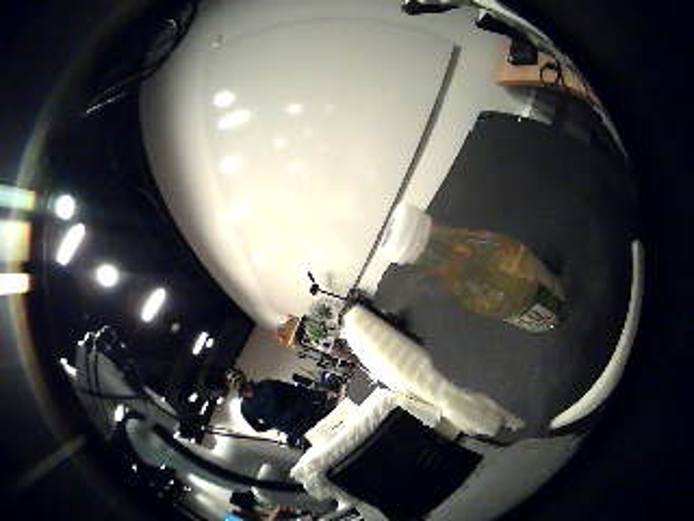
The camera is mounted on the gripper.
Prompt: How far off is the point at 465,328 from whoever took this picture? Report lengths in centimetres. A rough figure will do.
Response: About 25cm.

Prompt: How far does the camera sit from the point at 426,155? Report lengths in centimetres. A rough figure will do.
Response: About 57cm.

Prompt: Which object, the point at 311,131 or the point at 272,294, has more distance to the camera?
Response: The point at 272,294.

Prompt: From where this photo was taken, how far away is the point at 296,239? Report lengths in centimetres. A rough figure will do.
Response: About 127cm.

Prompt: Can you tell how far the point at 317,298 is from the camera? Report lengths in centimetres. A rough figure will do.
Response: About 191cm.

